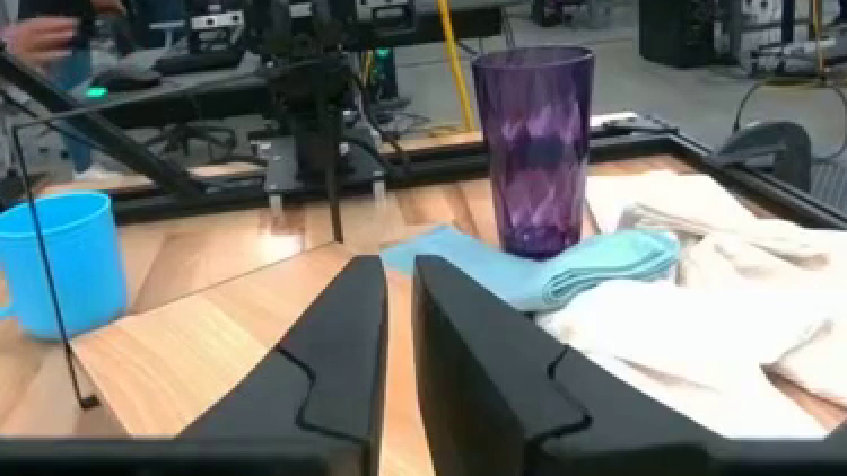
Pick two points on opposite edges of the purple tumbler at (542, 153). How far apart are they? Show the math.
True size ≈ 7.3 cm
Edge pixels: (489, 153), (588, 153)
Apparent size = 588 - 489 = 99 px
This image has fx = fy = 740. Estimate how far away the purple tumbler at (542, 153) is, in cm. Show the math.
Depth = focal length * true size / apparent size = 740 * 7.3 / 99 = 54.6 cm
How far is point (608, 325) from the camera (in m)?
0.35
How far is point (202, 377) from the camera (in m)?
0.38
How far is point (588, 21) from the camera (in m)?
5.92
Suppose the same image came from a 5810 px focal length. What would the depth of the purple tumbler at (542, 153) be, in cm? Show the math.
Depth = focal length * true size / apparent size = 5810 * 7.3 / 99 = 428.4 cm
